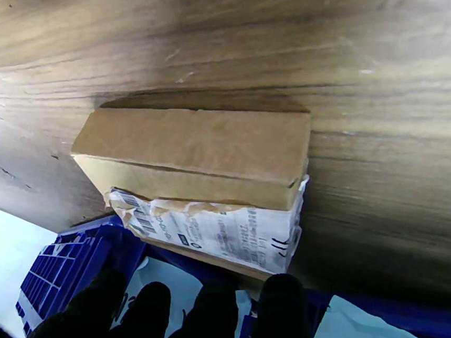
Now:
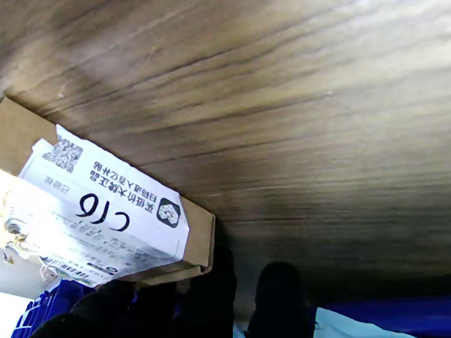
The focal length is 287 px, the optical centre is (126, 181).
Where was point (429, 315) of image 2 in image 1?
[432, 321]
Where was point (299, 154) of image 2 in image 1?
[379, 175]
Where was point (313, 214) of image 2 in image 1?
[366, 223]
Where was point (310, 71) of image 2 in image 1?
[424, 116]
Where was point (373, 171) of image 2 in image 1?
[438, 202]
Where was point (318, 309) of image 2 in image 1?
[334, 297]
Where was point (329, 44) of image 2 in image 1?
out of view
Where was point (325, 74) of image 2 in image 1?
[437, 122]
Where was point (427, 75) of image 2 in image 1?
out of view
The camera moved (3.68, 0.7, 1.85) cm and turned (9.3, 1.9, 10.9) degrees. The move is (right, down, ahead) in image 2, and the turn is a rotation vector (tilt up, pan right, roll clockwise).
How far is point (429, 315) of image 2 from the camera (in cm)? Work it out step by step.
In image 1: (432, 321)
Lens distortion: too large to triangulate
Depth: about 12.4 cm
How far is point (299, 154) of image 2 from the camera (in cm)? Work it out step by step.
In image 1: (379, 175)
Lens distortion: small
With the camera's turn undone = (379, 175) rotated by (-9.3, -1.9, -10.9) degrees = (361, 175)
Disparity in x = 361 - 299 = 62 px
Pixels from centre = 361 - 126 = 235 px
Depth = (focal length * move right - pixels from centre * move ahead) / disparity = (287 * 3.68 - 235 * 1.85) / 62 = (1056.16 - 434.75) / 62 = 621.41 / 62 = 10.0 cm
